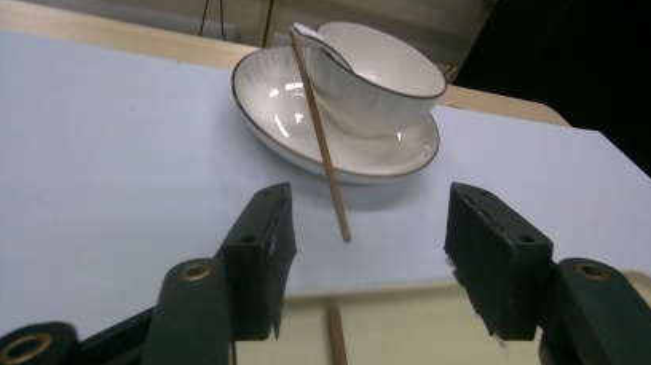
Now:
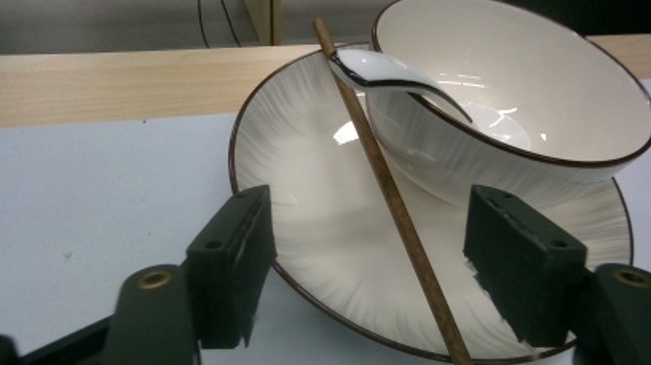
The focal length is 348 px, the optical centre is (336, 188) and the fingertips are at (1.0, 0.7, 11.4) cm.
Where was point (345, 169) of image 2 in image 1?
[295, 109]
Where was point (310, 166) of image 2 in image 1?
[274, 101]
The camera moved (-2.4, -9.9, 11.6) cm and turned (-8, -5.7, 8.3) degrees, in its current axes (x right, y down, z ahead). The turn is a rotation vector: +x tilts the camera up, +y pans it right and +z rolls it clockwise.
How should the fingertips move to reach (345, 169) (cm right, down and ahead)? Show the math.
Same point in image 1: (295, 109)
Lens distortion: small
Without the rotation = (295, 109) rotated by (8, 5.7, -8.3) degrees = (314, 62)
Parallax in y = 62 - 169 = -107 px
Pixels from centre = 62 - 188 = -126 px
Depth = (focal length * move down - pixels from centre * move ahead) / parallax = (348 * (-9.9) - (-126) * 11.6) / (-107) = (-3445.2 - (-1461.6)) / (-107) = -1983.6 / (-107) = 18.5 cm
Right of the camera = (x - centre x) * depth / focal length = (345 - 336) * 18.5 / 348 = 0.5 cm
Down from the camera = (y - centre y) * depth / focal length = (169 - 188) * 18.5 / 348 = -1.0 cm
From the fingertips = (right, down, depth) - fingertips = (0.5, -1.0, 18.5) - (1.0, 0.7, 11.4) = (-0.5, -1.7, 7.1) cm
Between the fingers? no
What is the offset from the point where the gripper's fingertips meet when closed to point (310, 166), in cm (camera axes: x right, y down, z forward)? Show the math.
Same point in image 1: (274, 101)
Lens distortion: small
Without the rotation = (274, 101) rotated by (8, 5.7, -8.3) degrees = (291, 57)
Parallax in y = 57 - 166 = -109 px
Pixels from centre = 57 - 188 = -131 px
Depth = (focal length * move down - pixels from centre * move ahead) / parallax = (348 * (-9.9) - (-131) * 11.6) / (-109) = (-3445.2 - (-1519.6)) / (-109) = -1925.6 / (-109) = 17.7 cm
Right of the camera = (x - centre x) * depth / focal length = (310 - 336) * 17.7 / 348 = -1.3 cm
Down from the camera = (y - centre y) * depth / focal length = (166 - 188) * 17.7 / 348 = -1.1 cm
From the fingertips = (right, down, depth) - fingertips = (-1.3, -1.1, 17.7) - (1.0, 0.7, 11.4) = (-2.3, -1.8, 6.3) cm
Between the fingers? no
